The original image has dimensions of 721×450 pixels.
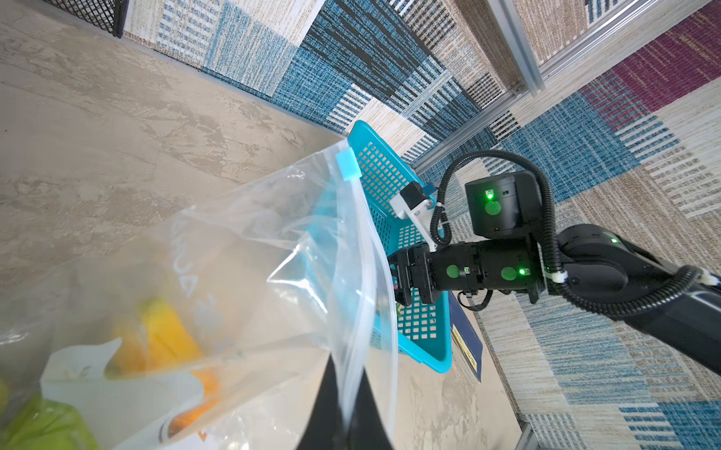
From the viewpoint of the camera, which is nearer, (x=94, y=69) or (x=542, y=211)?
(x=542, y=211)

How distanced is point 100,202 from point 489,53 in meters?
0.755

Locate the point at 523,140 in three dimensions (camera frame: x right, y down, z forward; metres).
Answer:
(0.484, -0.198, 0.689)

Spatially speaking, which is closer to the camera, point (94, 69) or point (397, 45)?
point (94, 69)

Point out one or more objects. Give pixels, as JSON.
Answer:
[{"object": "light-blue slider", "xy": [346, 165]}]

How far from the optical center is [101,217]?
249 mm

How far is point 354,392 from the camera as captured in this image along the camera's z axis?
0.072 m

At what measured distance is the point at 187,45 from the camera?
1.346 ft

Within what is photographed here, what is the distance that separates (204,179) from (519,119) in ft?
2.591

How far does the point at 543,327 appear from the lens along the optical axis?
0.620 metres

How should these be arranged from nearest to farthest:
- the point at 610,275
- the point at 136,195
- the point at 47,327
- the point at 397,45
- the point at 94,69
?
the point at 47,327 < the point at 610,275 < the point at 136,195 < the point at 94,69 < the point at 397,45

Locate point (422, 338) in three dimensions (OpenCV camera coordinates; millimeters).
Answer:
(118, 177, 393)

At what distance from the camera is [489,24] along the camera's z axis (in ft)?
1.696

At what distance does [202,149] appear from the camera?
0.357 metres

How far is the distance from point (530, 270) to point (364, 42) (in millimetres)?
463

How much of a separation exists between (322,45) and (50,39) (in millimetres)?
366

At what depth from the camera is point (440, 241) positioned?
318 millimetres

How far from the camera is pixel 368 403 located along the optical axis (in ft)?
0.227
